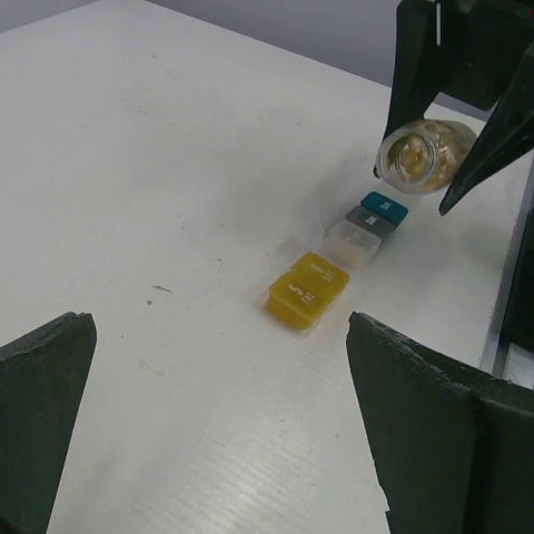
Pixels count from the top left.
Estimate the camera's range to the vial at (421, 156). I need it in inches. No need to be exact.

11 in

How wide does the vial at (421, 156) measure? I need it in inches. No need to be exact.

2 in

